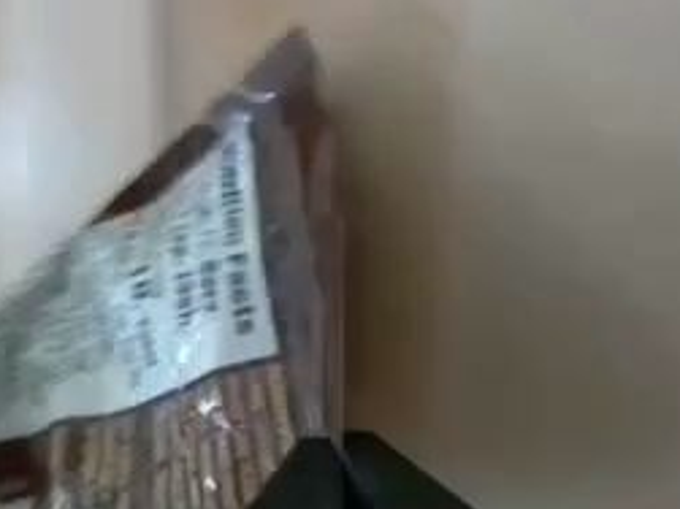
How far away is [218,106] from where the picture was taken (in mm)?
127

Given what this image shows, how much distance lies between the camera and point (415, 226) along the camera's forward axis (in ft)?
0.434

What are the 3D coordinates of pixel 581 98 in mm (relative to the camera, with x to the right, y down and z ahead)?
(32, -21, 124)

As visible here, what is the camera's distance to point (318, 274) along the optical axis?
118 millimetres

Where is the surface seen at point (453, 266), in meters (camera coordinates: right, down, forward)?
(0.016, 0.002, 0.130)

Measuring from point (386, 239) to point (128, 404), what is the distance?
0.045 meters

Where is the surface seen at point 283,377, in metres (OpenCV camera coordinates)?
(-0.008, 0.016, 0.116)

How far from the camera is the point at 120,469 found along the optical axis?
0.401ft

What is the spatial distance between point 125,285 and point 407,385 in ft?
0.146

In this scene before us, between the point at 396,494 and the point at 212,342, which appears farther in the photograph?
the point at 212,342

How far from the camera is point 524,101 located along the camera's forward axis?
0.415ft

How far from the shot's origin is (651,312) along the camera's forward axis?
0.393 ft

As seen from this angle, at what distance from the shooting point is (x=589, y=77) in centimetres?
12.3

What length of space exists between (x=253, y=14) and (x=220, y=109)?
0.96 inches

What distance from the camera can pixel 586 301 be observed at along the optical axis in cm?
12.3

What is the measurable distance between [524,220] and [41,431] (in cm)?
7.6

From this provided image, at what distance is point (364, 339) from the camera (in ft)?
0.445

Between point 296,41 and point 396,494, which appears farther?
point 296,41

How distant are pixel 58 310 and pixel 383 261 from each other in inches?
1.94
